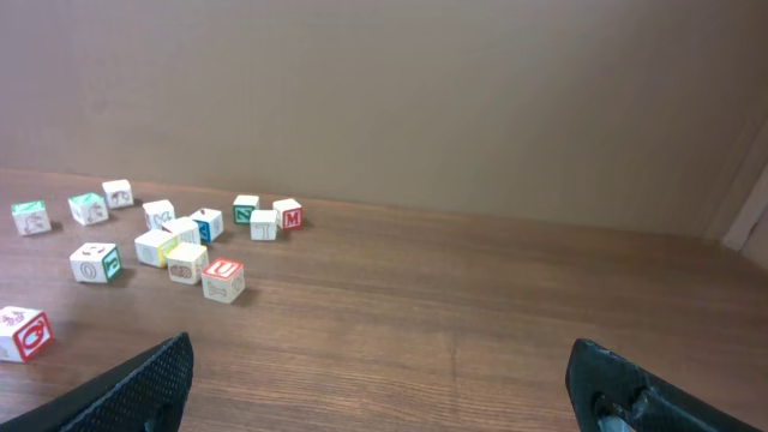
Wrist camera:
<question>Determine how far the end effector tips are from the green-faced cube at pixel (94, 259).
(a) 134.1cm
(b) 90.1cm
(c) 40.7cm
(d) 60.5cm</question>
<answer>c</answer>
